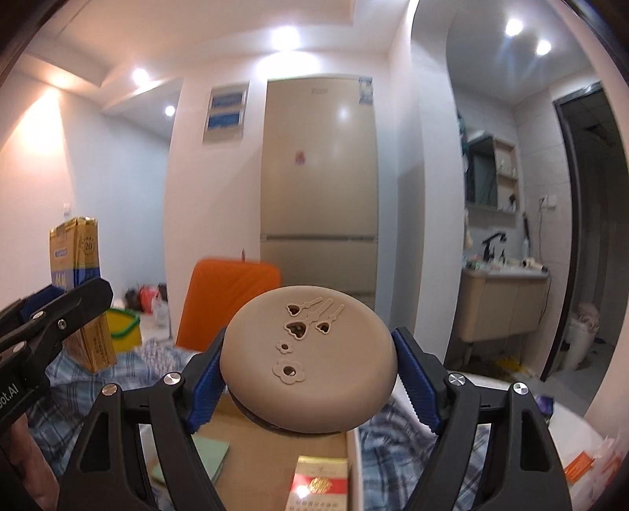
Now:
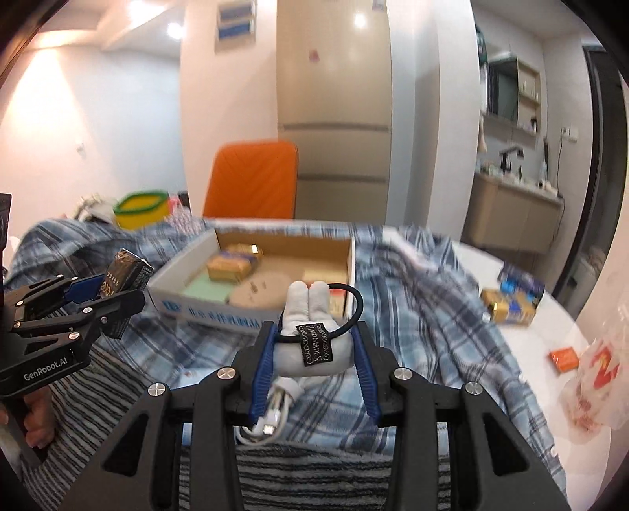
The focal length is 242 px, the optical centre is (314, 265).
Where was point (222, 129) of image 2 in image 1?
[204, 227]
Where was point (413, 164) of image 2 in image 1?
[397, 269]
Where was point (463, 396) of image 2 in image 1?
on the gripper
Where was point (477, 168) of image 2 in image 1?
[463, 266]
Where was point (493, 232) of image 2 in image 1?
[483, 326]
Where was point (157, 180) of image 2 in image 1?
[138, 266]
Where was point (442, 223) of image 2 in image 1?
[430, 330]
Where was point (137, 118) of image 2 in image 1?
[125, 197]
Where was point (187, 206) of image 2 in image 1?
[165, 302]
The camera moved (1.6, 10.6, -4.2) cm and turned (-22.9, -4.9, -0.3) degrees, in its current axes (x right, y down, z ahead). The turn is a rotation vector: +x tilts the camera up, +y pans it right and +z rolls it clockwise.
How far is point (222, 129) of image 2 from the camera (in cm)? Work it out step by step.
Same point in image 1: (204, 227)
Lens distortion: too large to triangulate
Depth ≈ 142.8 cm
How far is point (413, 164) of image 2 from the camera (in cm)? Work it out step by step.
Same point in image 1: (397, 269)
Lens distortion: too large to triangulate
Depth ≈ 138.6 cm
